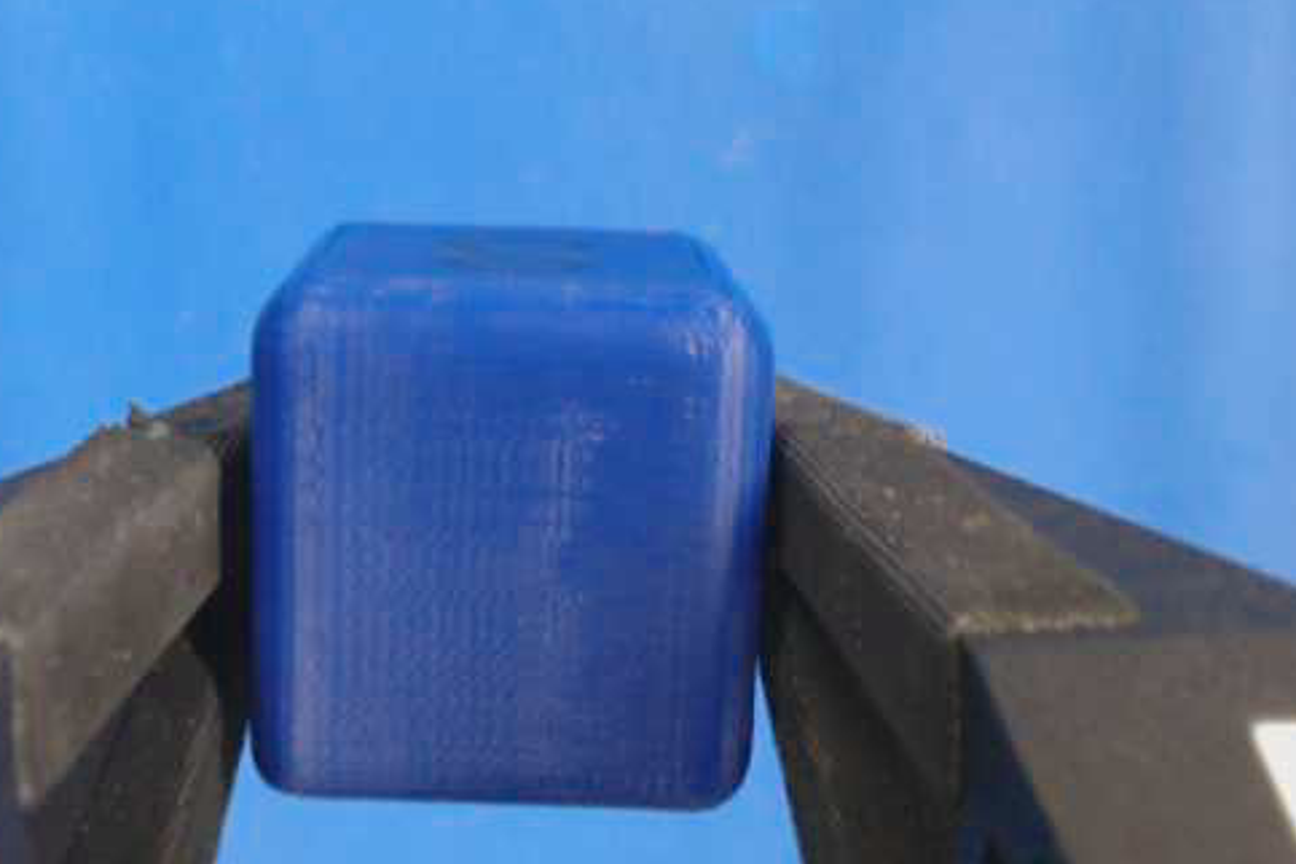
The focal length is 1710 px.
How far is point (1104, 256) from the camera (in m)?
0.306
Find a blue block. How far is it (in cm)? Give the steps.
Position in the image: (505, 516)
Edges: (250, 506), (762, 524)
Size in pixels = √((762 − 250)² + (524 − 506)²) = 512 px
True size ≈ 3.7 cm
Distance = focal length × true size ÷ size in pixels = 1710 × 3.7 ÷ 512 = 12.4 cm
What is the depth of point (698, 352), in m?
0.121
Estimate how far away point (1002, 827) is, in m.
0.087
